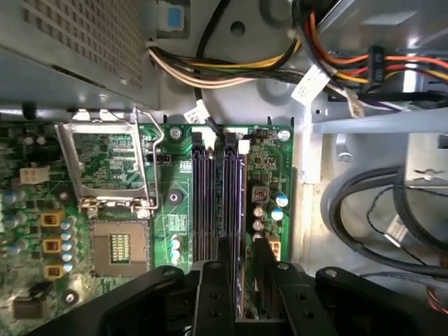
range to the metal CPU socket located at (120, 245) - 0.192 m
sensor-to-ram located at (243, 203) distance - 0.180 m
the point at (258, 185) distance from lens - 0.184 m
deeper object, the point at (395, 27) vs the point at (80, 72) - the point at (395, 27)
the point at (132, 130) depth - 0.158 m
